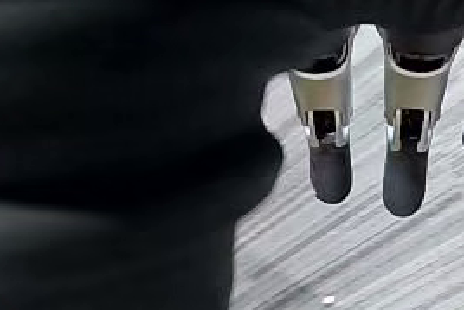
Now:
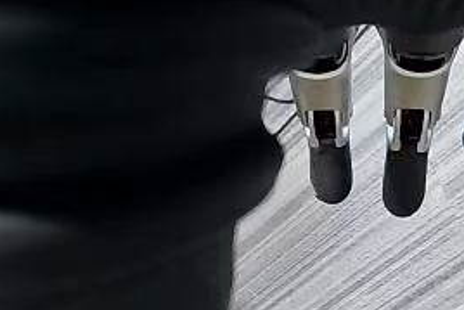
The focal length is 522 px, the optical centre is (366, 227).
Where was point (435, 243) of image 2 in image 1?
hidden
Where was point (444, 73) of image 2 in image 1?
on the gripper
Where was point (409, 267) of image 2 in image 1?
hidden
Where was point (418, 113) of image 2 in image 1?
on the gripper
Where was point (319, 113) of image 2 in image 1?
on the gripper
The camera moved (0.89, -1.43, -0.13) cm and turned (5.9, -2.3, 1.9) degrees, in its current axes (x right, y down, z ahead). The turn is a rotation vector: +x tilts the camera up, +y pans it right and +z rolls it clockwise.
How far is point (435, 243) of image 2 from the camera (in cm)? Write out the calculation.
In image 1: hidden, so can't triangulate
Depth by eye ≈ 75.5 cm
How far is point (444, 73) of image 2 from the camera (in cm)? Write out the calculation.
In image 1: it moves with the camera, so can't triangulate
Depth by eye ≈ 13.3 cm
